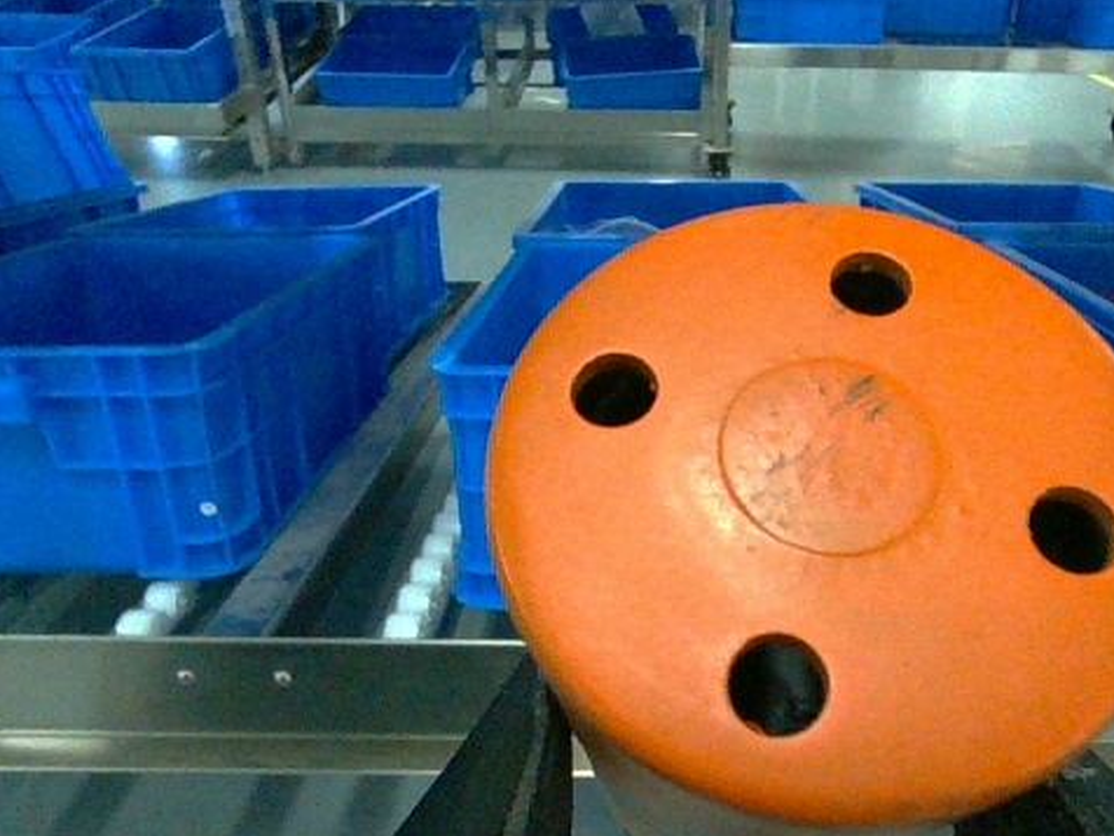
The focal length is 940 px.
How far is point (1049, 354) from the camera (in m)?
0.07
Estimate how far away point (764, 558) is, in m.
0.06
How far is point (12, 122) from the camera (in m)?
1.13
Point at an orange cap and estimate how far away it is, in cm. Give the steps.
Pixel: (834, 504)
Edge pixels: (835, 207), (835, 823)
Size in the image = 823 - 207 = 616 px
Real size ≈ 4.5 cm
Depth = focal length * real size / size in the image = 940 * 4.5 / 616 = 6.9 cm
